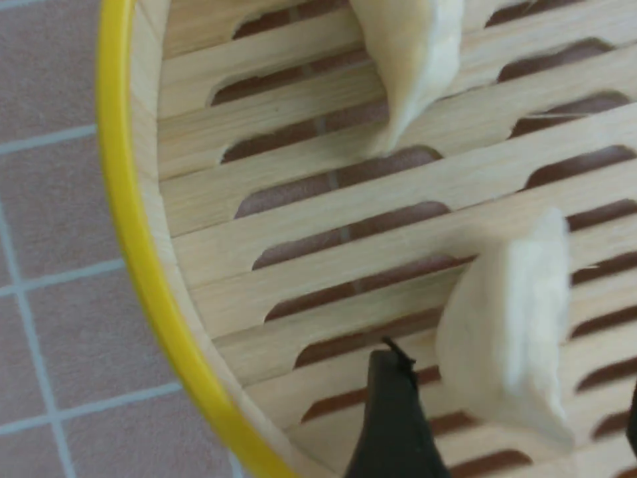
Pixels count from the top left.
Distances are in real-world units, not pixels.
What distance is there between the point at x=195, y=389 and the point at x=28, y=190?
Roughly 0.093 m.
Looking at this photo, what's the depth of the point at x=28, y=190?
Roughly 0.168 m.
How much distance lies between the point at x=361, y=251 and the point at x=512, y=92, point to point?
Roughly 0.054 m.
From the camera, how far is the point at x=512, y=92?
Roughly 0.152 m.
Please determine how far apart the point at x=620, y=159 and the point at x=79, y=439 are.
Roughly 0.166 m.
